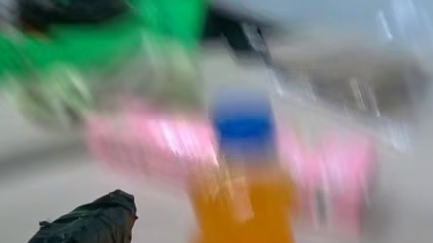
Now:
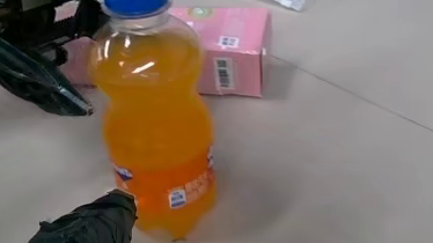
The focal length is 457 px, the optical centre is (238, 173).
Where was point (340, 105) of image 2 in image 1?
out of view
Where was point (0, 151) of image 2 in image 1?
hidden
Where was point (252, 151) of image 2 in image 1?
out of view
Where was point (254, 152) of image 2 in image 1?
out of view
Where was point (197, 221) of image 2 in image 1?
out of view
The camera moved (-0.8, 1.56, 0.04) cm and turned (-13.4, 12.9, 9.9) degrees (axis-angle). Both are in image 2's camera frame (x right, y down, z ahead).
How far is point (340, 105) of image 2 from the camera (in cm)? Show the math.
Same point in image 1: out of view, so can't triangulate
Estimated depth ~ 37.5 cm
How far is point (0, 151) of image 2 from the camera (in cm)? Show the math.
Same point in image 1: hidden, so can't triangulate
Estimated depth ~ 34.1 cm
